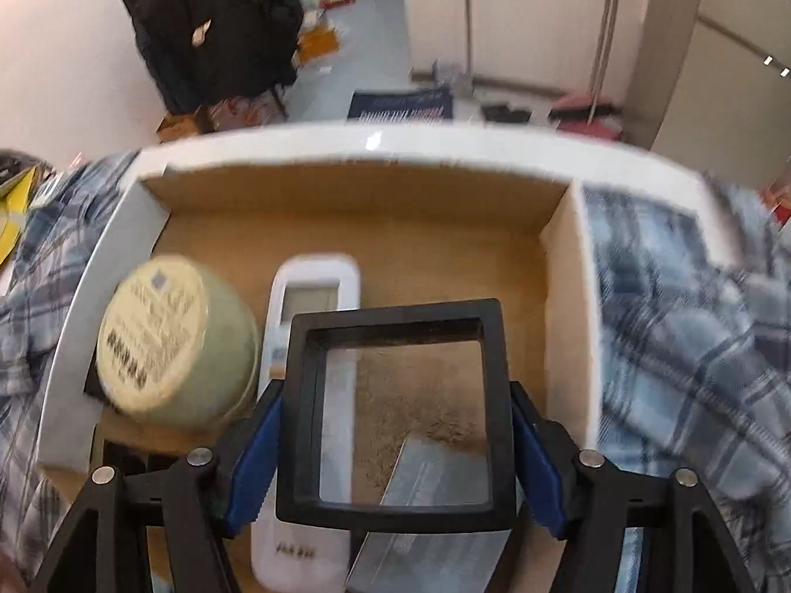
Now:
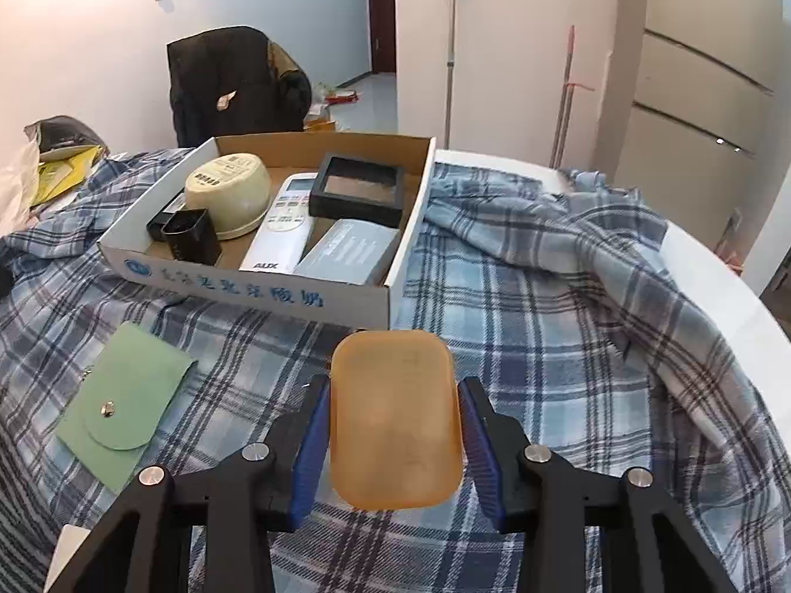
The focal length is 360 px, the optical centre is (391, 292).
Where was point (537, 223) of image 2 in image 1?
[740, 423]
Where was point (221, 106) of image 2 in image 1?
[198, 41]
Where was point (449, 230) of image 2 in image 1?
hidden
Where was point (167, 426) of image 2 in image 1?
out of view
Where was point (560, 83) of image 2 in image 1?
out of view
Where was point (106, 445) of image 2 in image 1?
out of view
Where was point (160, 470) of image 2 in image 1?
on the gripper
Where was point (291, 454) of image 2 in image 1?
on the gripper
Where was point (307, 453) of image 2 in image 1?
on the gripper
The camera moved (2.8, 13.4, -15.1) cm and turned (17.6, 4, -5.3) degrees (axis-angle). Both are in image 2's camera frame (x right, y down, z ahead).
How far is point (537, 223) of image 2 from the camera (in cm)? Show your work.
Same point in image 1: (740, 423)
Lens distortion: too large to triangulate
Depth: about 22.2 cm
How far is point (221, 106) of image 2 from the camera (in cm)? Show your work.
Same point in image 1: (198, 41)
Lens distortion: too large to triangulate
Depth: about 120.6 cm
